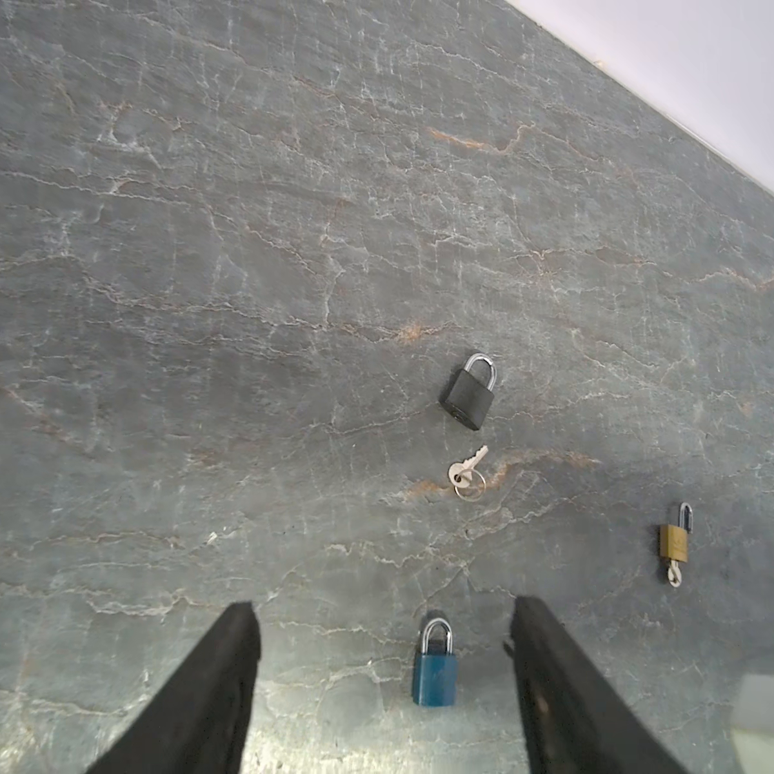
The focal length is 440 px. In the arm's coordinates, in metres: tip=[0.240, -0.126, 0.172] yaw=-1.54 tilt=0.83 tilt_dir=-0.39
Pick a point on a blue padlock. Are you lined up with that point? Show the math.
Blue padlock: pixel (435, 665)
Where the gripper would land if lowered straight down: (251, 561)
Offset right in the picture: about 0.106 m
Offset up in the picture: about -0.057 m
Picture right, in the arm's axes = (cos(yaw), sin(yaw)) = (cos(-1.54), sin(-1.54)) = (0.031, -1.000)
Picture up, in the arm's axes = (-sin(yaw), cos(yaw)) = (1.000, 0.031)
Move = offset right * picture right + offset up * picture up = 0.106 * (0.031, -1.000) + (-0.057) * (1.000, 0.031) = (-0.054, -0.108) m
New position = tip + move = (0.240, -0.126) + (-0.054, -0.108) = (0.186, -0.234) m
Length of the move = sqrt((-0.054)^2 + (-0.108)^2) = 0.121 m
Lined up (within 0.02 m)? 0.121 >= 0.02, so no
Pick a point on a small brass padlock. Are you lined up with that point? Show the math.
Small brass padlock: pixel (676, 533)
Where the gripper would land if lowered straight down: (251, 561)
Offset right in the picture: about 0.330 m
Offset up in the picture: about 0.006 m
Picture right, in the arm's axes = (cos(yaw), sin(yaw)) = (cos(-1.54), sin(-1.54)) = (0.031, -1.000)
Picture up, in the arm's axes = (-sin(yaw), cos(yaw)) = (1.000, 0.031)
Move = offset right * picture right + offset up * picture up = 0.330 * (0.031, -1.000) + 0.006 * (1.000, 0.031) = (0.016, -0.330) m
New position = tip + move = (0.240, -0.126) + (0.016, -0.330) = (0.256, -0.456) m
Length of the move = sqrt(0.016^2 + (-0.330)^2) = 0.330 m
Lined up (within 0.02 m)? 0.330 >= 0.02, so no
